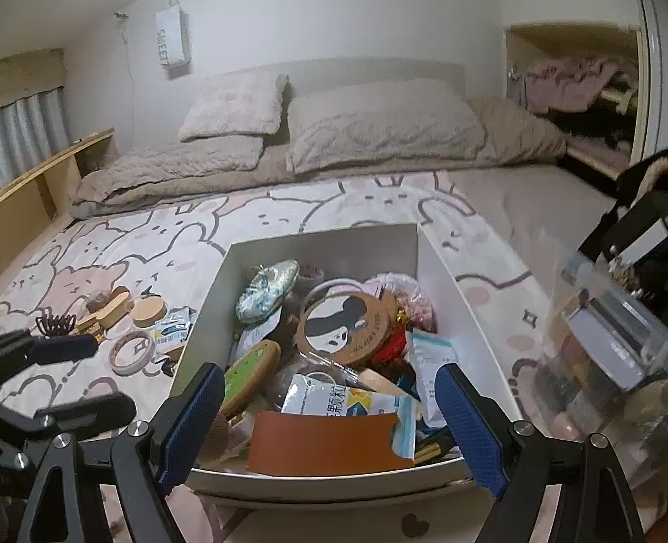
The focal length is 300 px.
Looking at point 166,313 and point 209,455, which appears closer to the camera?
point 209,455

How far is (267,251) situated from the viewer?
400mm

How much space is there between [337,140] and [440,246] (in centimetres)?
51.8

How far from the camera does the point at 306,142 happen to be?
88.1cm

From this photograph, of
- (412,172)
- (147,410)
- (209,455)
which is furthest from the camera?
(412,172)

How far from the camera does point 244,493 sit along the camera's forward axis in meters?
0.17

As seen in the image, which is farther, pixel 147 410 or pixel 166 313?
pixel 166 313

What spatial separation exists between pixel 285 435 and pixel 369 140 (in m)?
0.87

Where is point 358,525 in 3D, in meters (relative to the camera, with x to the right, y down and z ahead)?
(0.022, 0.219, 0.190)

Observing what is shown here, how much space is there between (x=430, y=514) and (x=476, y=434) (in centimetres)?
20.3

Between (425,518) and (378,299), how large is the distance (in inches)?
9.11

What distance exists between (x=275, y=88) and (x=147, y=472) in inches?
47.15

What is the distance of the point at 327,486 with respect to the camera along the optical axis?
150 millimetres

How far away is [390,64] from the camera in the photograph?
3.433 ft

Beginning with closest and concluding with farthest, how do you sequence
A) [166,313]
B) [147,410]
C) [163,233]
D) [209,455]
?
[209,455], [147,410], [166,313], [163,233]

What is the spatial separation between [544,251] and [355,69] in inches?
41.31

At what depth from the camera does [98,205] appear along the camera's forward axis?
0.85 meters

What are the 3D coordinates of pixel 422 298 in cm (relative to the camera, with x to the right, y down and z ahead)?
(10.5, 3.1, 34.6)

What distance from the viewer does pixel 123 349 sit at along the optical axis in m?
0.39

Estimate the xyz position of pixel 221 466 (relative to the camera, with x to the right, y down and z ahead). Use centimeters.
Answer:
(-9.2, 15.6, 19.2)

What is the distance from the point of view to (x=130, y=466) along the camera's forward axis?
0.05 m

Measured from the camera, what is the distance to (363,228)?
1.282ft

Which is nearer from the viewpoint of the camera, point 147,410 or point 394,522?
point 394,522
